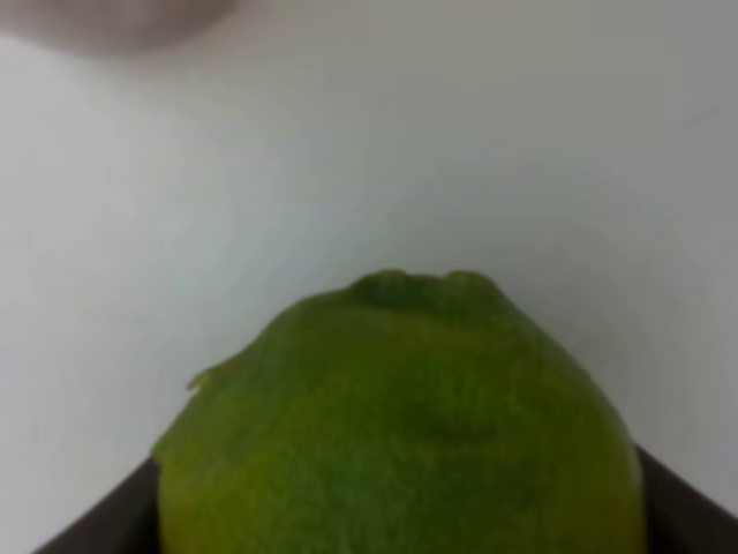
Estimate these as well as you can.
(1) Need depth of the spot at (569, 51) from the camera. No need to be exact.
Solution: The spot at (569, 51) appears at a camera distance of 5 inches.
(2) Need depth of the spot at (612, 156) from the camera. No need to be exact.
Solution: The spot at (612, 156) appears at a camera distance of 6 inches.
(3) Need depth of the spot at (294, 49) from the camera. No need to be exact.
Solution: The spot at (294, 49) appears at a camera distance of 5 inches.
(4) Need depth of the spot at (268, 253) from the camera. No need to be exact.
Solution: The spot at (268, 253) appears at a camera distance of 6 inches.
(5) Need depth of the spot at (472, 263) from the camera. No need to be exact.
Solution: The spot at (472, 263) appears at a camera distance of 6 inches.
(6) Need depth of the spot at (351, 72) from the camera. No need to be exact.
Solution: The spot at (351, 72) appears at a camera distance of 5 inches.
